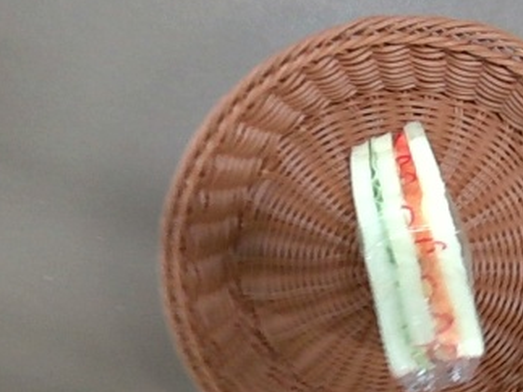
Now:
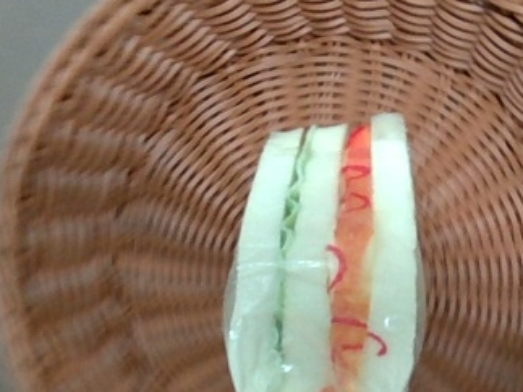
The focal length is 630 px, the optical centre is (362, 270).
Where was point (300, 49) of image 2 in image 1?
[350, 106]
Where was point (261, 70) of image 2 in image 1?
[325, 126]
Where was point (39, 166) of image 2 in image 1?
[188, 224]
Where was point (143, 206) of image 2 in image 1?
[253, 236]
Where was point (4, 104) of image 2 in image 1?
[133, 182]
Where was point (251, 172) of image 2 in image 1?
[332, 199]
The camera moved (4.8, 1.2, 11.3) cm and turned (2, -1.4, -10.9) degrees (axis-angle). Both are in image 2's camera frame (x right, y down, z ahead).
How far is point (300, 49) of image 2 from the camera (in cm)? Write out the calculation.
In image 1: (350, 106)
Lens distortion: small
With the camera's turn undone = (350, 106) rotated by (-2, 1.4, 10.9) degrees = (394, 131)
Parallax in x = 394 − 300 = 94 px
Pixels from centre = 394 − 362 = 32 px
Depth = (focal length × move right − pixels from centre × move ahead) ÷ parallax = (630 × 4.8 − 32 × 11.3) ÷ 94 = (3024 − 361.6) ÷ 94 = 2662.4 ÷ 94 = 28.3 cm
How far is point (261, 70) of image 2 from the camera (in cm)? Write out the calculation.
In image 1: (325, 126)
Lens distortion: small
With the camera's turn undone = (325, 126) rotated by (-2, 1.4, 10.9) degrees = (366, 146)
Parallax in x = 366 − 261 = 105 px
Pixels from centre = 366 − 362 = 4 px
Depth = (focal length × move right − pixels from centre × move ahead) ÷ parallax = (630 × 4.8 − 4 × 11.3) ÷ 105 = (3024 − 45.2) ÷ 105 = 2978.8 ÷ 105 = 28.4 cm
